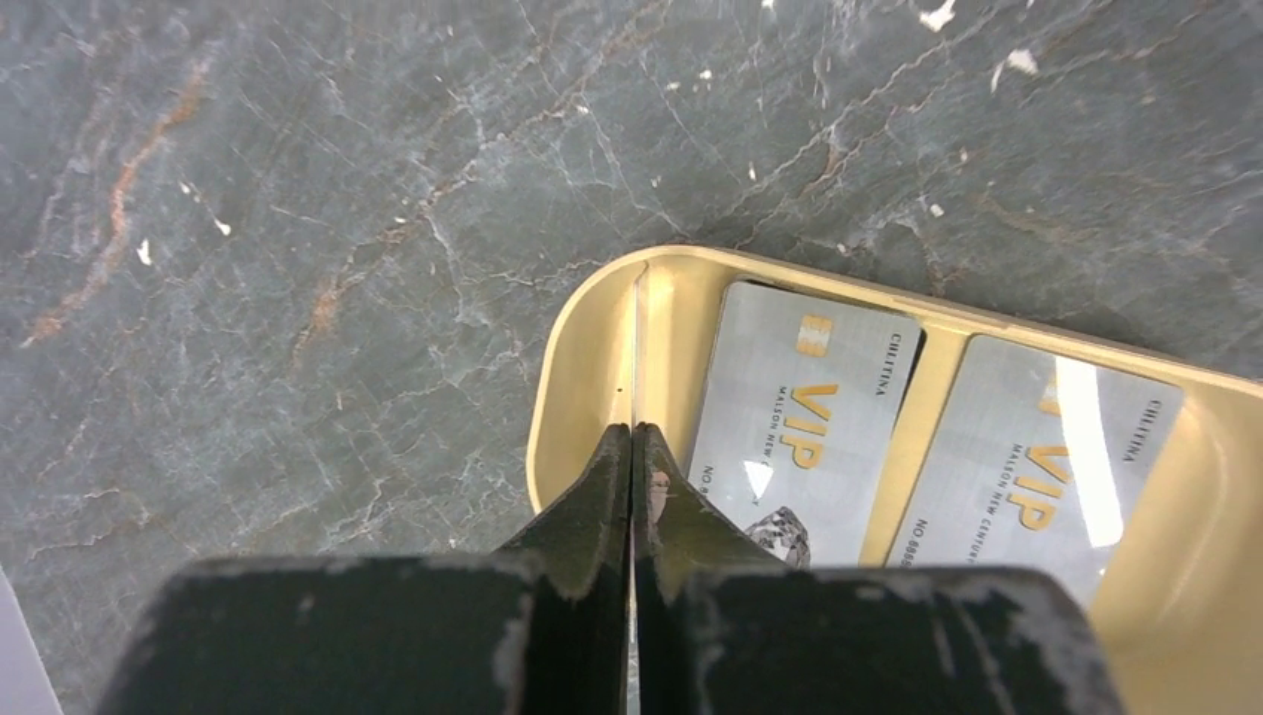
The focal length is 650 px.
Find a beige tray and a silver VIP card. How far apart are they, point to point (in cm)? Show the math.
Beige tray: pixel (1177, 607), depth: about 17.7 cm
Silver VIP card: pixel (813, 356), depth: about 18.3 cm
Offset in the image plane: about 12.1 cm
Depth offset = 18.3 - 17.7 = 0.6 cm
Distance = sqrt(offset in the image plane^2 + depth offset^2) = sqrt(12.1^2 + 0.6^2) = 12.1 cm
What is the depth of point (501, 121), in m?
0.21
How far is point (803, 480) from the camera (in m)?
0.19
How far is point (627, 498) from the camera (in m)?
0.10
